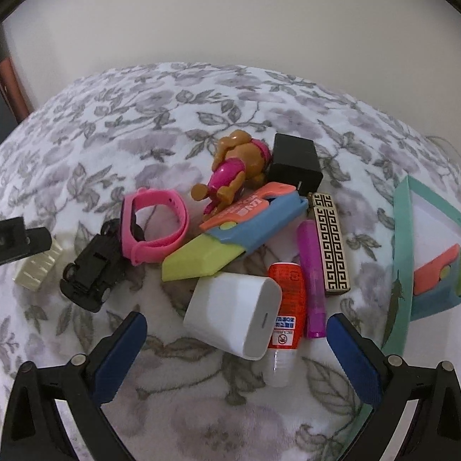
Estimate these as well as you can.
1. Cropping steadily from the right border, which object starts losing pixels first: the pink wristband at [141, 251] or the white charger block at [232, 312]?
The white charger block.
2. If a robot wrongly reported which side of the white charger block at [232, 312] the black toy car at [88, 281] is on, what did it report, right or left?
Right.
